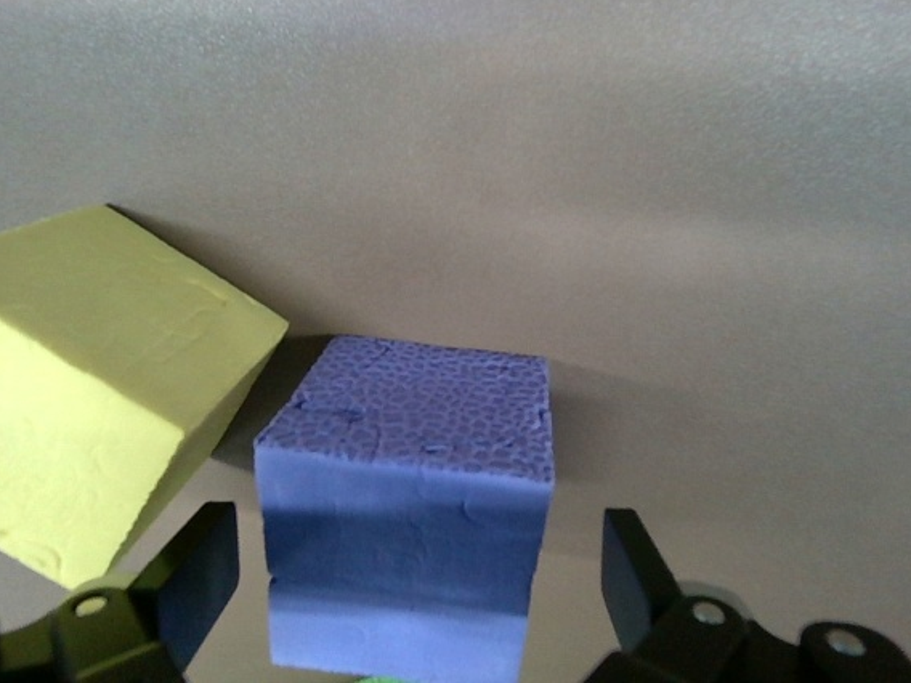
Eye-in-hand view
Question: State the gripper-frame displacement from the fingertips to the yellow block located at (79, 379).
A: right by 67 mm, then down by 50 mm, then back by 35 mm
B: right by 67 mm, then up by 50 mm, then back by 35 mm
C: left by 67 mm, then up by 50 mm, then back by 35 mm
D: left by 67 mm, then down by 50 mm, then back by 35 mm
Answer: C: left by 67 mm, then up by 50 mm, then back by 35 mm

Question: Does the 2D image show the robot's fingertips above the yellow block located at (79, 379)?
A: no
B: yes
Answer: A: no

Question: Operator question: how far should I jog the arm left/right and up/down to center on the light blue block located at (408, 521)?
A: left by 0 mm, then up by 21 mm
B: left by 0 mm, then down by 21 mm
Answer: A: left by 0 mm, then up by 21 mm

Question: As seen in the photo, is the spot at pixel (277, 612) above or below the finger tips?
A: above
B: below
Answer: B: below

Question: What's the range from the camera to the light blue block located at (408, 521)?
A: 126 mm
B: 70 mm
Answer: A: 126 mm

